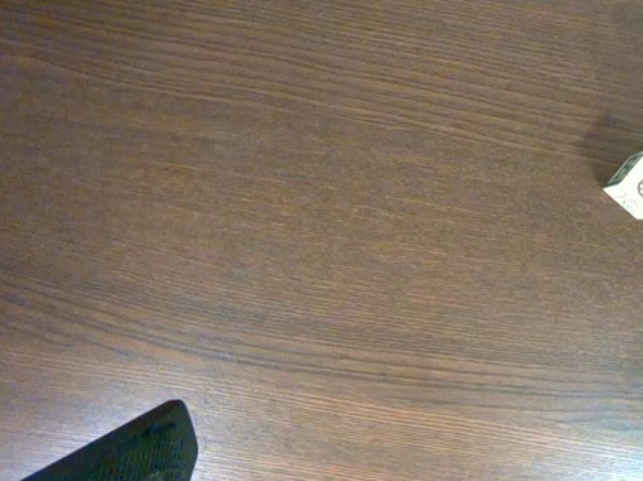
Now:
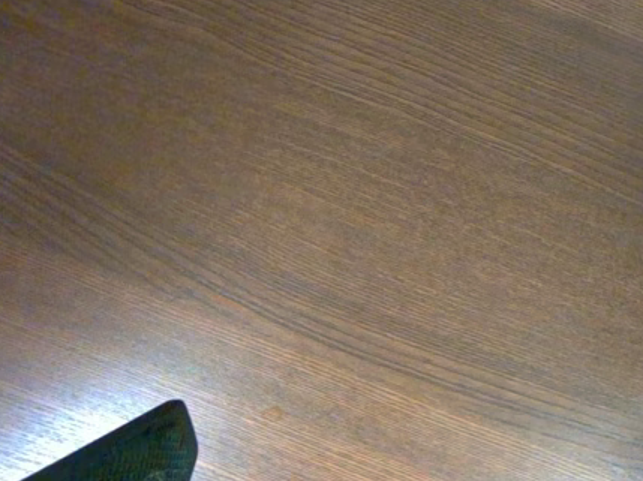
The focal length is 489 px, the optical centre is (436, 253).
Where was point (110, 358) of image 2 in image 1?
[10, 425]
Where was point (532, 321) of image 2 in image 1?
[443, 293]
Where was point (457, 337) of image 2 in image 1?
[369, 326]
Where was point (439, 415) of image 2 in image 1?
[368, 409]
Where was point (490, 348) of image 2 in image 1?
[406, 329]
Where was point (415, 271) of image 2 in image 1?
[311, 267]
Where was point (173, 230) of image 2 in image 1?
[48, 277]
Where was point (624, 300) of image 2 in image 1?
[533, 251]
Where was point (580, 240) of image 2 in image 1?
[475, 199]
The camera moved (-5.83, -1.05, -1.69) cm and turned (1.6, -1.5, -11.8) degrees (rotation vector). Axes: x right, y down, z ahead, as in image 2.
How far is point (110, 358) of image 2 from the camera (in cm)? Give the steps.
Same point in image 1: (10, 425)
Lens distortion: small
Corrected for the turn = (10, 425) rotated by (-1.6, 1.5, 11.8) degrees = (2, 348)
Disparity in x = 2 - 110 = -108 px
Pixels from centre = 2 - 436 = -434 px
Depth = (focal length · move right - pixels from centre · move ahead) / disparity = (489 · (-5.83) - (-434) · (-1.69)) / (-108) = (-2850.87 - 733.46) / (-108) = -3584.33 / (-108) = 33.2 cm
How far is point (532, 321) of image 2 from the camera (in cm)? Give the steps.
Same point in image 1: (443, 293)
Lens distortion: small
Corrected for the turn = (443, 293) rotated by (-1.6, 1.5, 11.8) degrees = (446, 309)
Disparity in x = 446 - 532 = -86 px
Pixels from centre = 446 - 436 = 10 px
Depth = (focal length · move right - pixels from centre · move ahead) / disparity = (489 · (-5.83) - 10 · (-1.69)) / (-86) = (-2850.87 - (-16.9)) / (-86) = -2833.97 / (-86) = 33.0 cm
